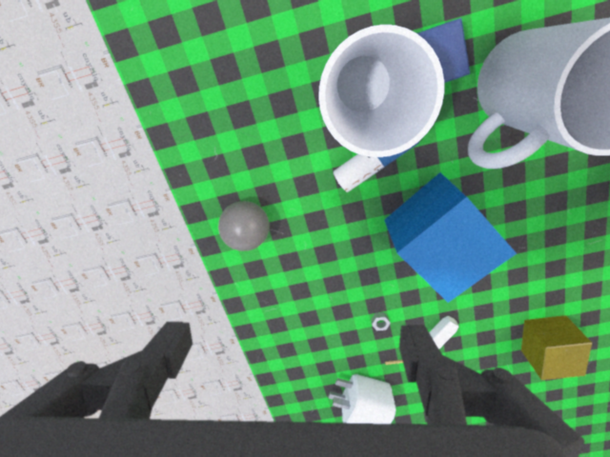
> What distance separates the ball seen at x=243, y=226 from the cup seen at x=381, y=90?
Roughly 0.151 meters
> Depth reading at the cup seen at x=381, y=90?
Roughly 0.283 meters
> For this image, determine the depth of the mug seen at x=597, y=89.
Roughly 0.241 meters
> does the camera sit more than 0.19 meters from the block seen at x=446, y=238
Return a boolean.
True
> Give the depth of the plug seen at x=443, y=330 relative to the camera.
Roughly 0.364 meters
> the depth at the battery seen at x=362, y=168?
Roughly 0.292 meters
